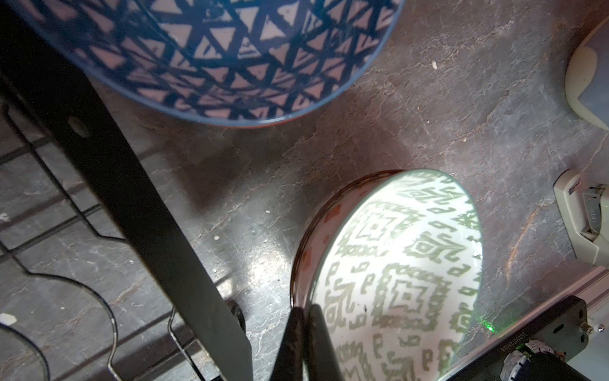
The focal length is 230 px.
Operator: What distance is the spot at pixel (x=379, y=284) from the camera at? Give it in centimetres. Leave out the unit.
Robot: 16.4
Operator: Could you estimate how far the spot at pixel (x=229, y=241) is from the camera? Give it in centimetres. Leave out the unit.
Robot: 16.3
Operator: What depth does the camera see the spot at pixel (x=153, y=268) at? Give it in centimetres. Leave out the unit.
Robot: 8.9
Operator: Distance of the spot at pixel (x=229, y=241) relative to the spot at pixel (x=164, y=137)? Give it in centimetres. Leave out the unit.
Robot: 7.5
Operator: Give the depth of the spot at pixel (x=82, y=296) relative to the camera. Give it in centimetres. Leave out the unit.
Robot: 14.7
